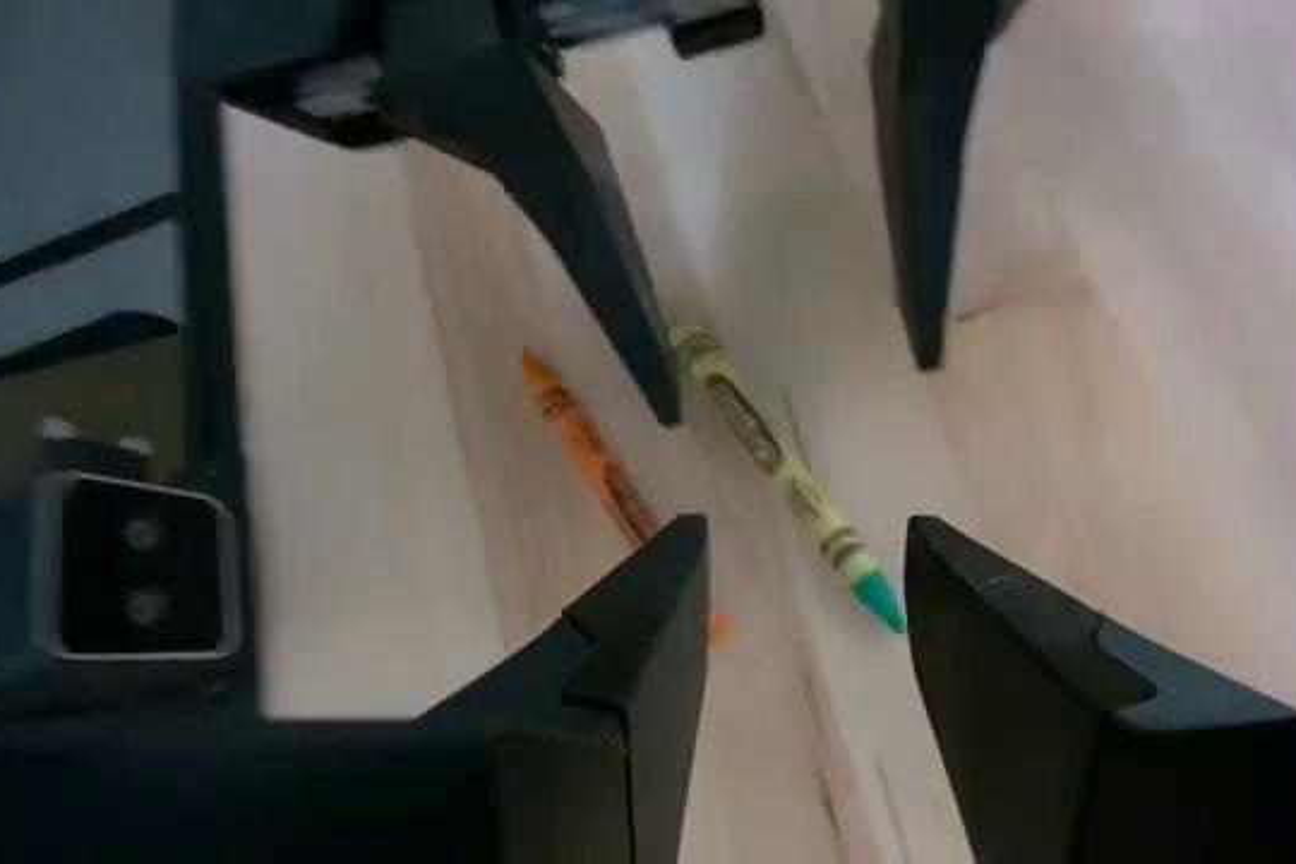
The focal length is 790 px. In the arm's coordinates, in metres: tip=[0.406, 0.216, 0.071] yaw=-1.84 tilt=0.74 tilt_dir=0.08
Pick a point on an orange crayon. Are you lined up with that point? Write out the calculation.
Orange crayon: pixel (565, 411)
Where the gripper would land, going straight down: (887, 607)
Gap right in the picture ≈ -0.079 m
Gap up in the picture ≈ 0.051 m
Picture right, in the arm's axes = (cos(yaw), sin(yaw)) = (cos(-1.84), sin(-1.84)) = (-0.266, -0.964)
Picture up, in the arm's axes = (-sin(yaw), cos(yaw)) = (0.964, -0.266)
Move = gap right × picture right + gap up × picture up = -0.079 × (-0.266, -0.964) + 0.051 × (0.964, -0.266) = (0.070, 0.063) m
New position = tip + move = (0.406, 0.216) + (0.070, 0.063) = (0.476, 0.279) m
Length of the move = √(0.070² + 0.063²) = 0.094 m
Lined up (within 0.02 m)? 0.094 ≥ 0.02, so no
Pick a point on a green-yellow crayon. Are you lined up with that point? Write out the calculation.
Green-yellow crayon: pixel (702, 358)
Where the gripper would land, going straight down: (887, 607)
Gap right in the picture ≈ -0.043 m
Gap up in the picture ≈ 0.061 m
Picture right, in the arm's axes = (cos(yaw), sin(yaw)) = (cos(-1.84), sin(-1.84)) = (-0.266, -0.964)
Picture up, in the arm's axes = (-sin(yaw), cos(yaw)) = (0.964, -0.266)
Move = gap right × picture right + gap up × picture up = -0.043 × (-0.266, -0.964) + 0.061 × (0.964, -0.266) = (0.070, 0.025) m
New position = tip + move = (0.406, 0.216) + (0.070, 0.025) = (0.476, 0.241) m
Length of the move = √(0.070² + 0.025²) = 0.074 m
Lined up (within 0.02 m)? 0.074 ≥ 0.02, so no
